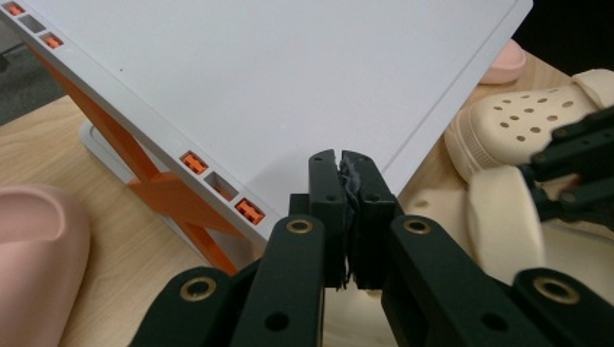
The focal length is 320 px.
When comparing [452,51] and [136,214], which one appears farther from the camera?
[136,214]

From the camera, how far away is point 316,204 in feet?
0.251

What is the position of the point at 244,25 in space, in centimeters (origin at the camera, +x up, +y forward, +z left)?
(7.1, 14.9, 3.0)

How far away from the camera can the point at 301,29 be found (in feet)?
0.505

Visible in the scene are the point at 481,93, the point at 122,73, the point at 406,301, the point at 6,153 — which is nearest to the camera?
the point at 406,301

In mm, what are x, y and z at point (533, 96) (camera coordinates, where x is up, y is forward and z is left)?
(81, 324, -236)

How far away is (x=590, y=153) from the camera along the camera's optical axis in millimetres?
184

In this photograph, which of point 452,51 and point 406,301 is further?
point 452,51

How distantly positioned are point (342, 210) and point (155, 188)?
136 mm

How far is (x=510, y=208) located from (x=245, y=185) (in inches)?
6.17

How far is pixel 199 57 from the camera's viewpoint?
0.441ft

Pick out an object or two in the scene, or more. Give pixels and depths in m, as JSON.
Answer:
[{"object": "pink slipper", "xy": [36, 253], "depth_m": 0.199}]

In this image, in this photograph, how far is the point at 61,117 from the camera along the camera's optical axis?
0.998ft

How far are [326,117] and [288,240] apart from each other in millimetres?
74

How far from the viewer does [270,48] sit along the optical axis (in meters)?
0.144

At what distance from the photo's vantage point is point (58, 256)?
0.692ft

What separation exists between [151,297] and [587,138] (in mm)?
314

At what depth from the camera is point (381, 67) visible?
0.493 ft
